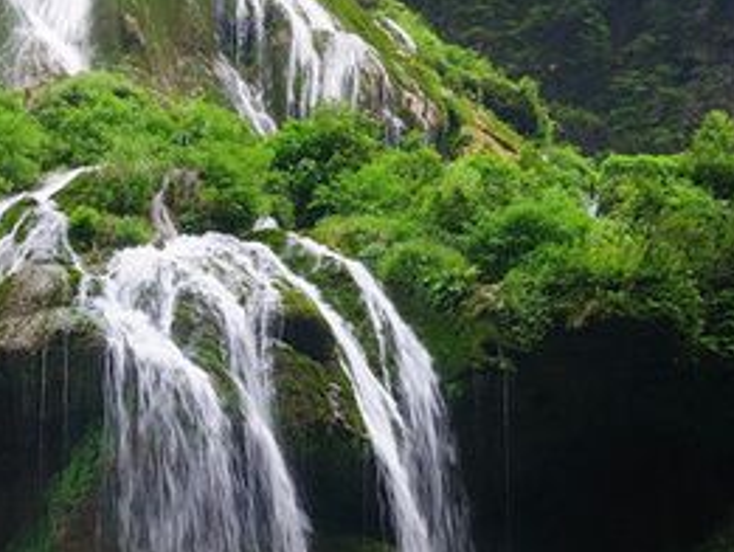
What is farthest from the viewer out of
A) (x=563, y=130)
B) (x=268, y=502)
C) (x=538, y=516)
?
(x=563, y=130)

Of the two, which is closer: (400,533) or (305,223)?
(400,533)

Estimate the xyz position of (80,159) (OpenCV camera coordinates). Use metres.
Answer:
(-3.97, -1.61, 23.79)

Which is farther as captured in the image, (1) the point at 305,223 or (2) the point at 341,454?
(1) the point at 305,223

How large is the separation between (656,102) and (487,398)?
1085 inches

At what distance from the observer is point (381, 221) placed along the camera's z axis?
21.6 metres

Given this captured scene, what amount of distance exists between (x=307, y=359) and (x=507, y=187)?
16.9 ft

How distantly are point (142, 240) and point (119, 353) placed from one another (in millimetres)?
3066

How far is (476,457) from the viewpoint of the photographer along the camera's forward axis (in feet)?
64.9

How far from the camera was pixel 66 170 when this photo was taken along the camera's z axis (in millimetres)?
23261

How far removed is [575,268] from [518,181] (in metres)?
3.20

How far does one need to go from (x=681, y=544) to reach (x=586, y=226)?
4.02 metres

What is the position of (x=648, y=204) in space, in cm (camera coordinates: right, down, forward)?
(370, -94, 2294)

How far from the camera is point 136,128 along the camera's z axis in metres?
24.8

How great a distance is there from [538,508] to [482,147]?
42.6ft

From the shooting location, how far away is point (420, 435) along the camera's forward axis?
63.1 ft

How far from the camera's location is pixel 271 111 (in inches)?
1242

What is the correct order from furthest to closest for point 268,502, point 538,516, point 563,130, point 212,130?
point 563,130, point 212,130, point 538,516, point 268,502

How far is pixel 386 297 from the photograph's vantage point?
66.5 ft

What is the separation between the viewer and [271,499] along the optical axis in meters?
17.4

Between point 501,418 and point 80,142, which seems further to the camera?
point 80,142

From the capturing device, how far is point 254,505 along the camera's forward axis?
56.9 ft

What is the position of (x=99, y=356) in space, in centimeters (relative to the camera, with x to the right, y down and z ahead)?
(-268, 80, 1715)
